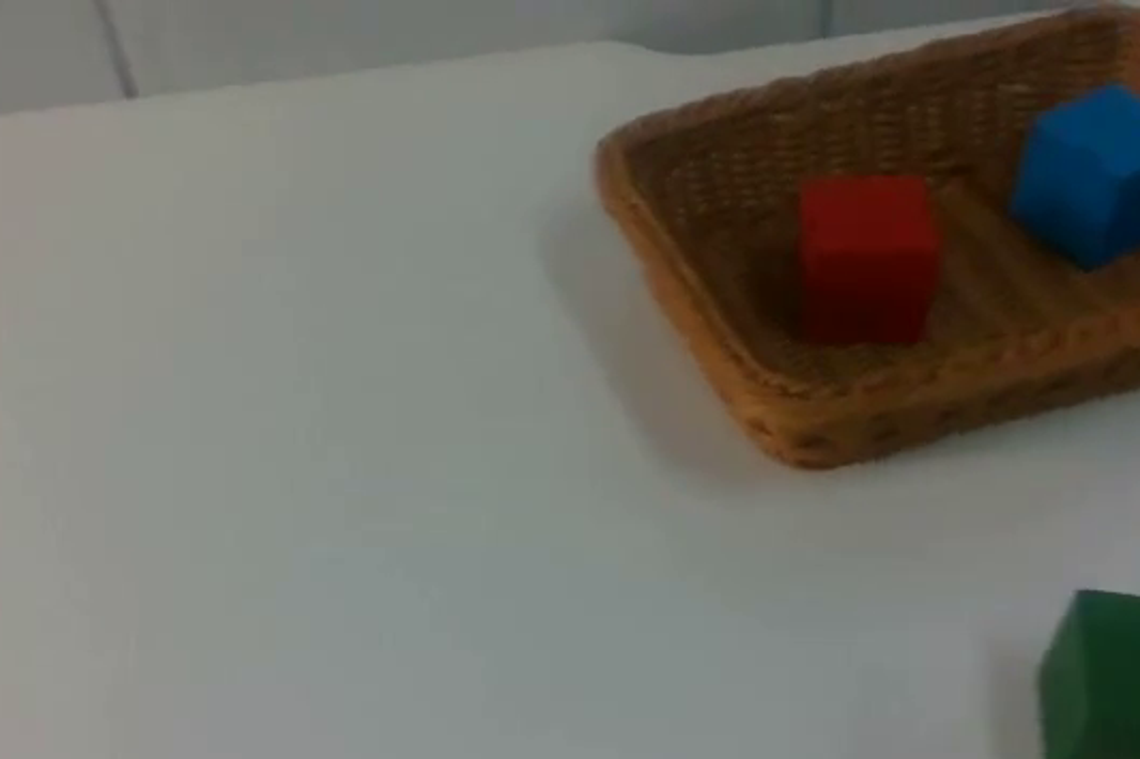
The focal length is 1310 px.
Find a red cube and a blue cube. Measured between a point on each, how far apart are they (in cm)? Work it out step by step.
Red cube: at (869, 229), depth ≈ 52.9 cm
Blue cube: at (1091, 172), depth ≈ 55.6 cm
Difference across the image ≈ 10.5 cm
Depth difference = 55.6 - 52.9 = 2.7 cm
Total distance = sqrt(difference across the image^2 + depth difference^2) = sqrt(10.5^2 + 2.7^2) = 10.8 cm
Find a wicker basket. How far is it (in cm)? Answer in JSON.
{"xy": [1017, 300], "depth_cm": 57.3}
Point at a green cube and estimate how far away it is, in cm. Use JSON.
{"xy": [1102, 683], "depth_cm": 40.6}
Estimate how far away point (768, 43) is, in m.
0.763
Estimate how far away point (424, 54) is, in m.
0.732
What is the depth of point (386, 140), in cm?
69.2
